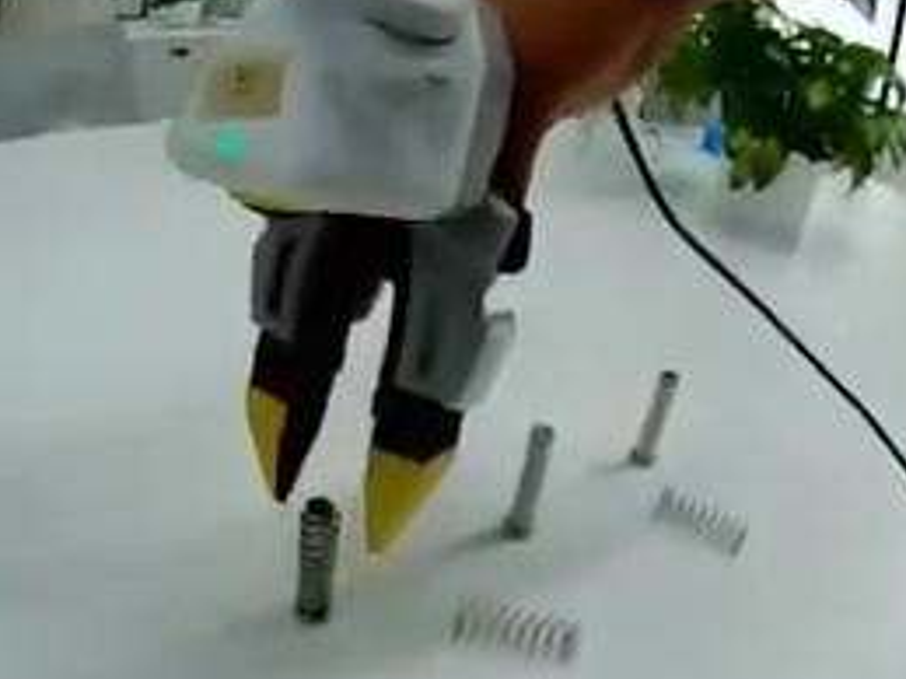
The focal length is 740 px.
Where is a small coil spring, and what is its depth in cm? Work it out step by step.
Location: (491, 624)
Endpoints: (456, 615), (578, 646)
Size in pixels = √((578 − 456)² + (646 − 615)²) = 126 px
Actual size ≈ 5.4 cm
Distance = focal length × actual size ÷ size in pixels = 740 × 5.4 ÷ 126 = 31.7 cm
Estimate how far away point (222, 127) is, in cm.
15.8
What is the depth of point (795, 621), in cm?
32.6
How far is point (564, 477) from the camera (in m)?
0.403
